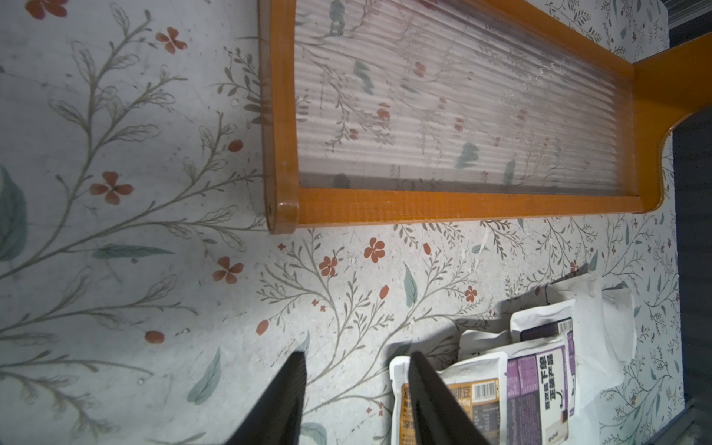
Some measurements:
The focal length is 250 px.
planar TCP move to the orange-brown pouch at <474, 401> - 8.5 cm right, then 10.0 cm down
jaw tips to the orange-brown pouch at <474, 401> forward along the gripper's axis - 4.3 cm
